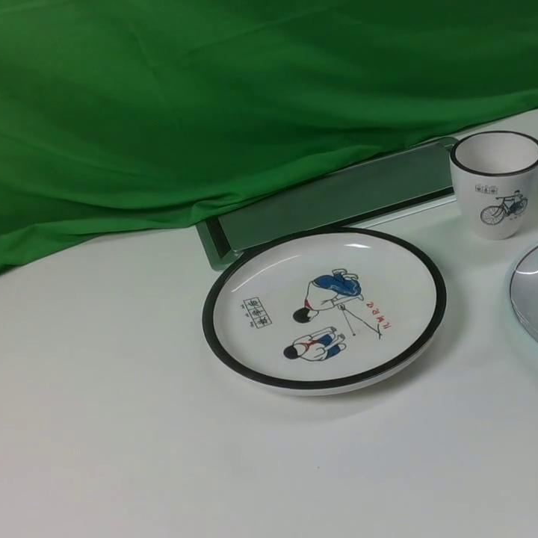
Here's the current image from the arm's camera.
How wide is the cup at x=498, y=158 where the fingers would close on it?
Answer: 0.065m
How far does the cup at x=498, y=158 extend at its longest?
Answer: 0.093m
